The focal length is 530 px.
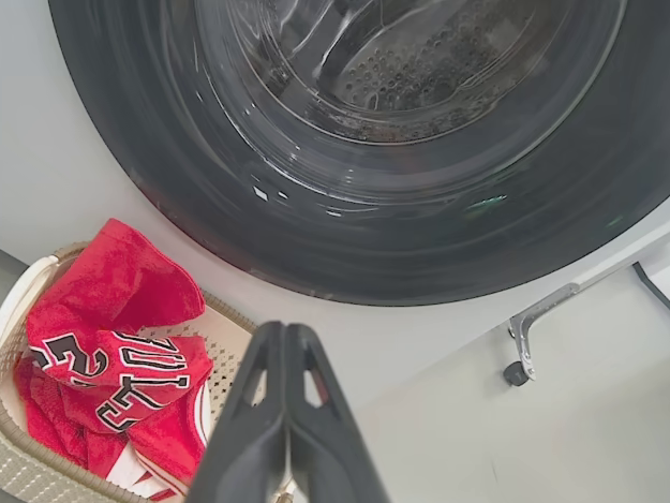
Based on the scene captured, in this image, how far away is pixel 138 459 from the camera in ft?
1.307

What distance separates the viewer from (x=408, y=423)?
94.3cm

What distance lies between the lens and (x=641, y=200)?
0.364 m

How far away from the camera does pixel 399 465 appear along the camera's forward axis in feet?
2.796
